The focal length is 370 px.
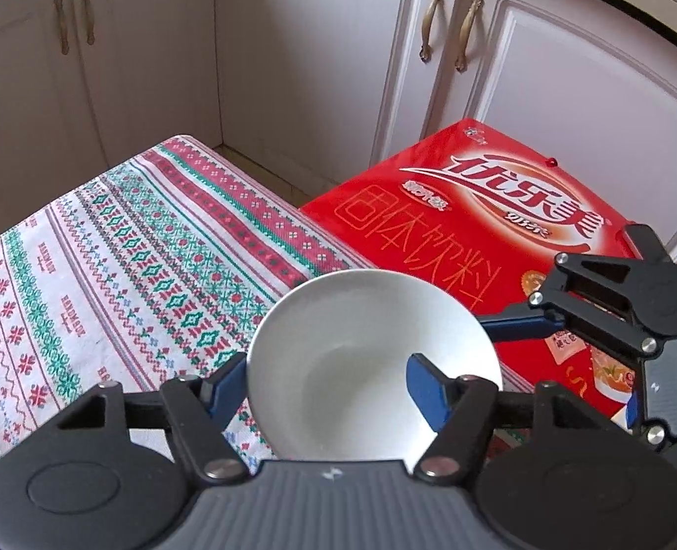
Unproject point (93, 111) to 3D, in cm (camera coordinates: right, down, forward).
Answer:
(-57.5, -38.6, 66.4)

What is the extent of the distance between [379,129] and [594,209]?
0.450 m

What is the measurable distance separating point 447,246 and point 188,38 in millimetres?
871

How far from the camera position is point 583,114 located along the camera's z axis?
1.414 feet

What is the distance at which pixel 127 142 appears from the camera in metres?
0.802

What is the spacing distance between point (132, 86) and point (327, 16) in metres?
0.499

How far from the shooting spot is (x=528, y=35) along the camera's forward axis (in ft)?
1.353

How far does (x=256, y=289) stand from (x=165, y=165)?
172mm

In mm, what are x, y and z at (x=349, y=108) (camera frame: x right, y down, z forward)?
(24, -344, 706)

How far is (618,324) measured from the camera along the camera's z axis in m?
0.126

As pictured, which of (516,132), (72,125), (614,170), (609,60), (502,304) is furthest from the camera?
(72,125)

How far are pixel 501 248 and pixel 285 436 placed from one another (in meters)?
0.251

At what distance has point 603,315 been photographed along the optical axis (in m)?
0.132

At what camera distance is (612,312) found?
14.3cm

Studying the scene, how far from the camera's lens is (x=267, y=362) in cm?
15.6

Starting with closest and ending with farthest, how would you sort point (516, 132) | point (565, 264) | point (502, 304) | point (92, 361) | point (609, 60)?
point (565, 264)
point (92, 361)
point (502, 304)
point (609, 60)
point (516, 132)

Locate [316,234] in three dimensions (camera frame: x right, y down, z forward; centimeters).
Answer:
(-1.7, -3.0, 27.3)

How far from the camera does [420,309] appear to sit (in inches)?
7.23

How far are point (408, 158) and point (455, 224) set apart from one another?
103mm

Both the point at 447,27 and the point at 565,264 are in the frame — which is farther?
the point at 447,27

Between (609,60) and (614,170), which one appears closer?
(609,60)

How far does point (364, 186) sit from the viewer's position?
33.3 cm

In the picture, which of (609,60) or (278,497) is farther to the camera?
(609,60)
